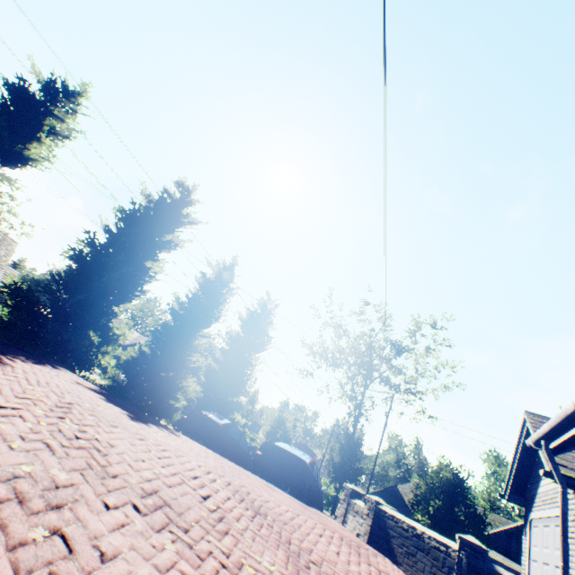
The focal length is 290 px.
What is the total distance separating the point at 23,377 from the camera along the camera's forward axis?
4457 mm

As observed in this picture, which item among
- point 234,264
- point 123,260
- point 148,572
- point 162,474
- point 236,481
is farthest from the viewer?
point 234,264

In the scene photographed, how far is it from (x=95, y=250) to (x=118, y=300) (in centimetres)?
242

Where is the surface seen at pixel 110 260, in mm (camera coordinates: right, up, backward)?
(-7324, 1094, -11867)

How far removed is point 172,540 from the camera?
2.34 m

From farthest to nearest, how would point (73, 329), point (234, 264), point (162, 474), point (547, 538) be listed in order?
1. point (234, 264)
2. point (73, 329)
3. point (547, 538)
4. point (162, 474)

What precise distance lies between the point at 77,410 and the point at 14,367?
65.0 inches

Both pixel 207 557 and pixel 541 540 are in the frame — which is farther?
pixel 541 540

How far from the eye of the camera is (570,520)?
693 centimetres

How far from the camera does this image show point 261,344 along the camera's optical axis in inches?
851

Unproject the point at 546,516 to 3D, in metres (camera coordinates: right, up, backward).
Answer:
(7.53, -6.64, -8.35)

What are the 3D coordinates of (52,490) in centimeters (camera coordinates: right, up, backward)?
(-173, -150, -211)

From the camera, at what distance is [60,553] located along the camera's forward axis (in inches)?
63.2

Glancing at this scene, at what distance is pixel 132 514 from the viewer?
7.82ft

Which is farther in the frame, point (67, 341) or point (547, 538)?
point (67, 341)

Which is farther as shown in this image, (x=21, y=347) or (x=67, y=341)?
(x=67, y=341)

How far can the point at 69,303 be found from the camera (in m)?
10.4

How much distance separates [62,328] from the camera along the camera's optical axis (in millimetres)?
10477

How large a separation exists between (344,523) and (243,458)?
21.1ft

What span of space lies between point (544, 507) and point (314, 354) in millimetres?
34191

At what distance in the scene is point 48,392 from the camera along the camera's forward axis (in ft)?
14.4

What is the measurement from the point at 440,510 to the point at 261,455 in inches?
495

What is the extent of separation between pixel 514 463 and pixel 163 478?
499 inches
